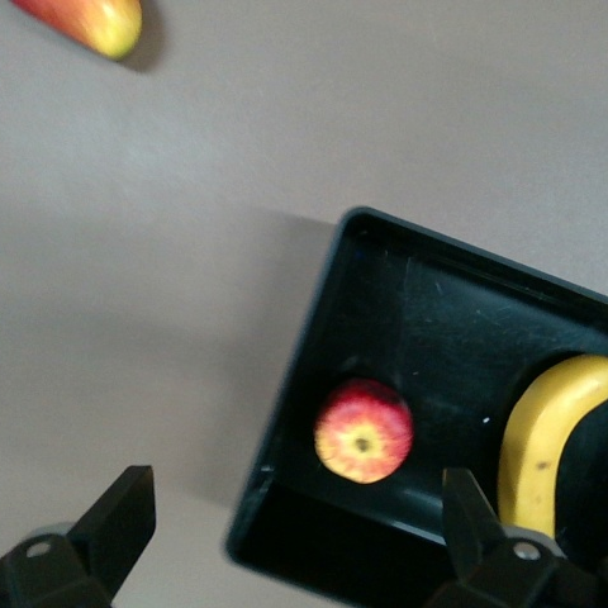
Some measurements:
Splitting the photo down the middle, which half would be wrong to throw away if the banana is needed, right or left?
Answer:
Right
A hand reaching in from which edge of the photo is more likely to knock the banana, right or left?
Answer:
Right
